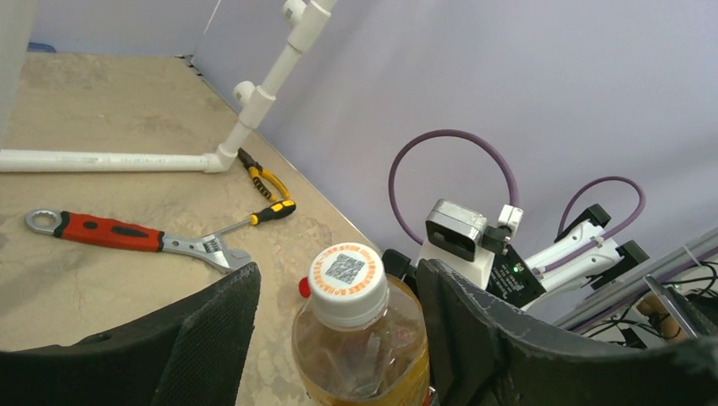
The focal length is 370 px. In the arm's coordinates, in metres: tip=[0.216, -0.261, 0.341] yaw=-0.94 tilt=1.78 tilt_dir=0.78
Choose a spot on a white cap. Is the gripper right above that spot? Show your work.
White cap: pixel (347, 277)
Spot straight below the gripper: (345, 265)
Gap right in the image ≈ -0.001 m
Gap up in the image ≈ -0.010 m
Image right, in the arm's axes = (cos(yaw), sin(yaw)) = (cos(-0.94), sin(-0.94)) = (0.590, -0.808)
Image up, in the arm's axes = (-sin(yaw), cos(yaw)) = (0.808, 0.590)
Move = gap right · image right + gap up · image up = -0.001 · (0.590, -0.808) + (-0.010) · (0.808, 0.590) = (-0.009, -0.005) m
Target = tip + move = (0.216, -0.261) + (-0.009, -0.005) = (0.207, -0.266) m
Length of the move = √((-0.009)² + (-0.005)²) = 0.010 m
Lined up (within 0.02 m)? 0.010 < 0.02, so yes
